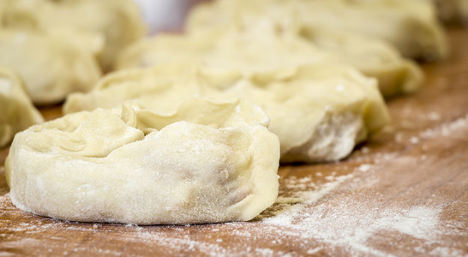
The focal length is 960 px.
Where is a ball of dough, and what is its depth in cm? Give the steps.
Location: (147, 165)
Edge pixels: (5, 170), (278, 160)
Size in pixels = √((278 - 5)² + (170 - 160)²) = 273 px
True size ≈ 6.6 cm
Depth = focal length × true size / size in pixels = 960 × 6.6 / 273 = 23.2 cm
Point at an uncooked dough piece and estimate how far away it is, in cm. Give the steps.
Location: (282, 94)
Edge pixels: (71, 94), (387, 117)
Size in pixels = √((387 - 71)² + (117 - 94)²) = 317 px
True size ≈ 9.6 cm
Depth = focal length × true size / size in pixels = 960 × 9.6 / 317 = 29.1 cm
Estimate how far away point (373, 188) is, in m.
0.26
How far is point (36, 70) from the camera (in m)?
0.35
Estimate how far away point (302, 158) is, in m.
0.28
